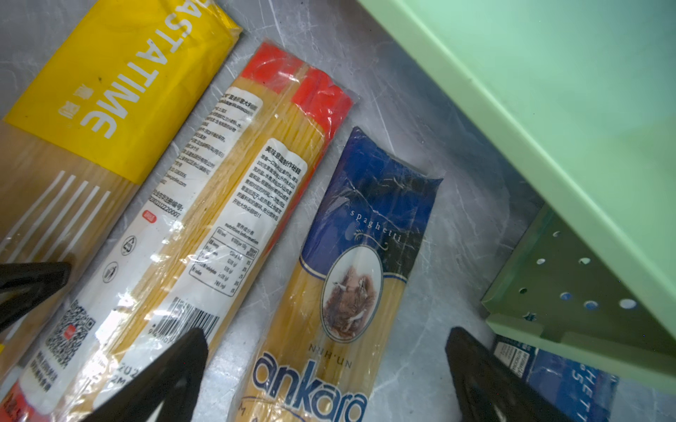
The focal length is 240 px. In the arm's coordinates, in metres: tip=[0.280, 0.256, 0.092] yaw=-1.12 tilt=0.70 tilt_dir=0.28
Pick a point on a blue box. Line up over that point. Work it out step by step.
Blue box: at (563, 380)
Going straight down, the gripper lands at: (315, 312)
Error right in the image: about 0.161 m
Error up in the image: about -0.042 m
Image right, in the arm's axes = (cos(yaw), sin(yaw)) = (cos(-1.12), sin(-1.12)) = (0.436, -0.900)
Image up, in the arm's axes = (-sin(yaw), cos(yaw)) = (0.900, 0.436)
Move = error right * image right + error up * image up = 0.161 * (0.436, -0.900) + (-0.042) * (0.900, 0.436) = (0.032, -0.163) m
Goal = tip + move = (0.280, 0.256) + (0.032, -0.163) = (0.312, 0.093) m
Length of the move = sqrt(0.032^2 + (-0.163)^2) = 0.166 m
Lined up to begin with (within 0.02 m)? 0.166 >= 0.02, so no
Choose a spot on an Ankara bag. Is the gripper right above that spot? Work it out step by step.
Ankara bag: at (365, 219)
Going straight down, the gripper lands at: (315, 312)
Error right in the image: about 0.034 m
Error up in the image: about 0.055 m
Image right, in the arm's axes = (cos(yaw), sin(yaw)) = (cos(-1.12), sin(-1.12)) = (0.436, -0.900)
Image up, in the arm's axes = (-sin(yaw), cos(yaw)) = (0.900, 0.436)
Move = error right * image right + error up * image up = 0.034 * (0.436, -0.900) + 0.055 * (0.900, 0.436) = (0.064, -0.007) m
Goal = tip + move = (0.280, 0.256) + (0.064, -0.007) = (0.344, 0.249) m
Length of the move = sqrt(0.064^2 + (-0.007)^2) = 0.064 m
Lined up (within 0.02 m)? 0.064 >= 0.02, so no
